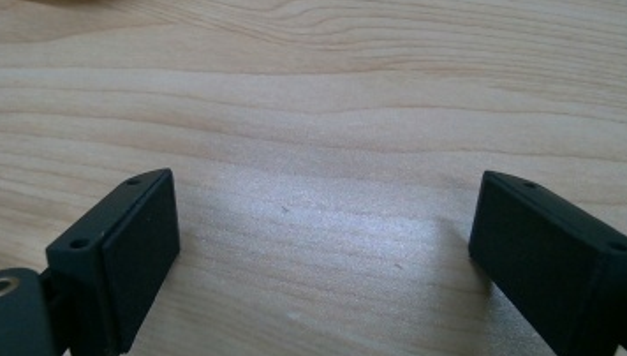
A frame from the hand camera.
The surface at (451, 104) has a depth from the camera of 125 mm.
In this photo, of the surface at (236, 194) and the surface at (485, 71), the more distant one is the surface at (485, 71).
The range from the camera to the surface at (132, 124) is 116 mm.
